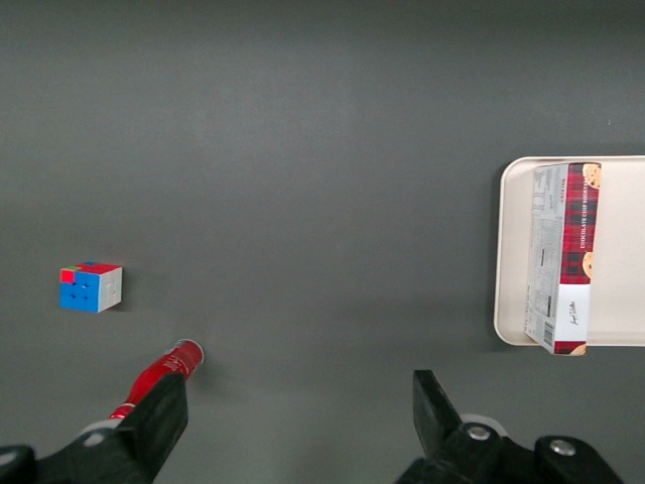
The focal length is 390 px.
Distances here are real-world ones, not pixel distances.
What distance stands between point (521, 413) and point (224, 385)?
45.2 cm

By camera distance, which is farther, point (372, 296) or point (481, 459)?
point (372, 296)

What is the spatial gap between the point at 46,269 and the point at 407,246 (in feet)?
1.778

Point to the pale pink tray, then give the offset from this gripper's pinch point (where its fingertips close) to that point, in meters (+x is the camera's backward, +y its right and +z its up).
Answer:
(620,253), offset (-0.382, 0.427, 0.044)

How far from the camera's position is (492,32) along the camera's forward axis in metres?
0.517

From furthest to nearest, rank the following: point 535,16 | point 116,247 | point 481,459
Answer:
1. point 116,247
2. point 535,16
3. point 481,459

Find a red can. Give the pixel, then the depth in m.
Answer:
(166, 365), 0.504 m

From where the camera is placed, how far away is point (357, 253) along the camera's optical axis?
564mm

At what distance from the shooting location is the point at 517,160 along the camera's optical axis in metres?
0.527

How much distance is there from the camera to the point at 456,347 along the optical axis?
1.884 ft

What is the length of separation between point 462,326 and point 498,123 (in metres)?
0.289

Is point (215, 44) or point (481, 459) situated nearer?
point (481, 459)

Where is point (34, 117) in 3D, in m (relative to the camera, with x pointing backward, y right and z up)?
(-0.559, -0.418, 0.187)

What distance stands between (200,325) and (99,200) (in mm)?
236

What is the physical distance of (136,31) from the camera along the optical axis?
0.537m

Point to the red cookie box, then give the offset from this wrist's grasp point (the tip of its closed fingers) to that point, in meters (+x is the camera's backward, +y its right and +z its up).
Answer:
(563, 257), offset (-0.306, 0.300, 0.040)

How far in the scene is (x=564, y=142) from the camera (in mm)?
531

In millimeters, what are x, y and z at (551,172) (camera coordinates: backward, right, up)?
(-495, 288, 95)

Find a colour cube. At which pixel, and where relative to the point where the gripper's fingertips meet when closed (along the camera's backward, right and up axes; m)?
[91,287], offset (-0.372, -0.311, -0.004)

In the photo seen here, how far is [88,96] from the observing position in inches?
21.74

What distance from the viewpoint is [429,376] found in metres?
0.137
